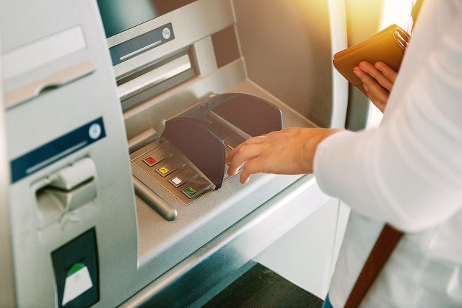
In the comparison between the metal lip of slot seen at (x=48, y=83) and the tan leather wallet seen at (x=373, y=53), the closer to the camera is the metal lip of slot.
From where the picture was taken, the metal slot opening seen at (x=155, y=79) is about 1.63 metres away.
